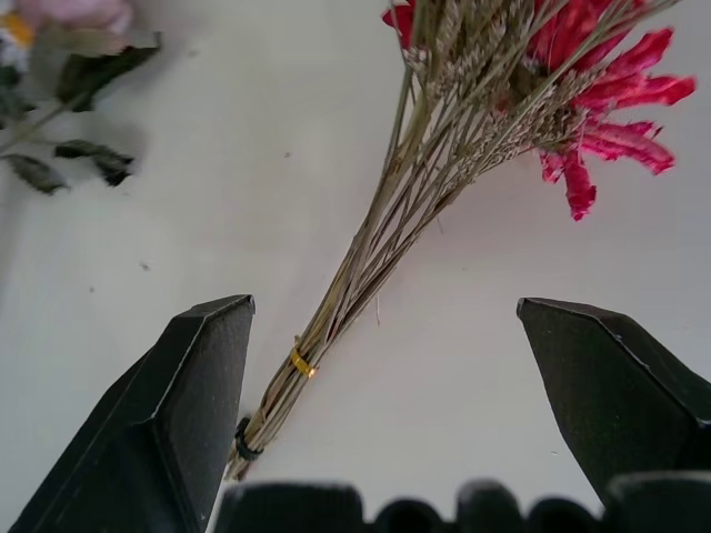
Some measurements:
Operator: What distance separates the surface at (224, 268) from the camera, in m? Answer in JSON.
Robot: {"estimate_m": 0.18}
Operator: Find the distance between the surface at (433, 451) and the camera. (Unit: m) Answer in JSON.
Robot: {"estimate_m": 0.18}
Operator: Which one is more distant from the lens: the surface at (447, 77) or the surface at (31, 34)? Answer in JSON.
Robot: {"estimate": "surface at (31, 34)"}
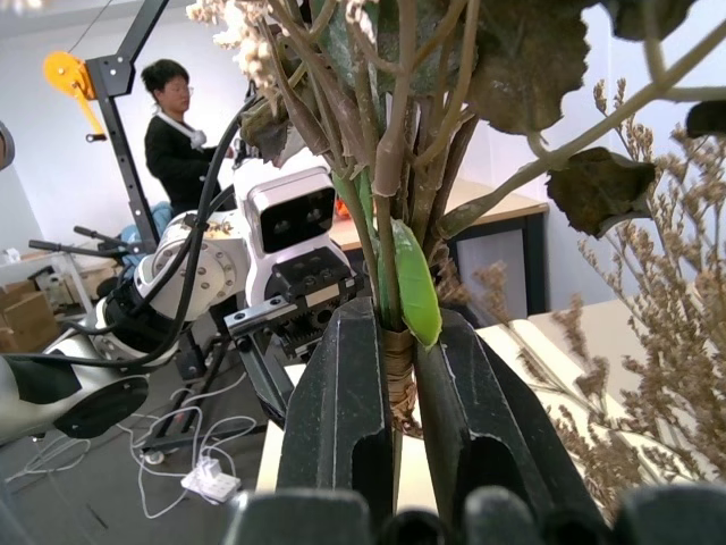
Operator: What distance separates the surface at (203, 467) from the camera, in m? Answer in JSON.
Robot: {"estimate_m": 1.44}
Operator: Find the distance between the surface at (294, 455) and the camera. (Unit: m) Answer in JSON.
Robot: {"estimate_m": 0.06}
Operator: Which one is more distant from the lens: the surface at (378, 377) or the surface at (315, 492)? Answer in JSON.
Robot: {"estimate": "surface at (378, 377)"}
